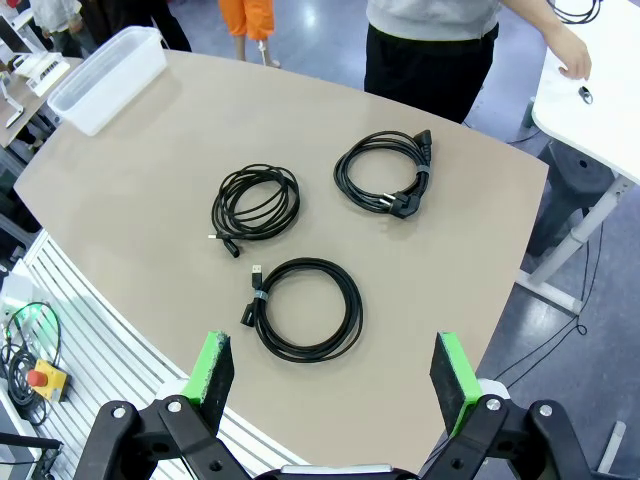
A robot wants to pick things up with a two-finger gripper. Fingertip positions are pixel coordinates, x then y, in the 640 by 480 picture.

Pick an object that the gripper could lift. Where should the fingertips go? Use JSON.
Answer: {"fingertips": [[256, 343], [281, 325]]}

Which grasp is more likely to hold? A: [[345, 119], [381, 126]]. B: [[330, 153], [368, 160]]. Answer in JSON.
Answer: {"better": "B", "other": "misses"}

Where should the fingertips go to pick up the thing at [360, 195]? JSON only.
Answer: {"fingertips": [[401, 184], [427, 201]]}

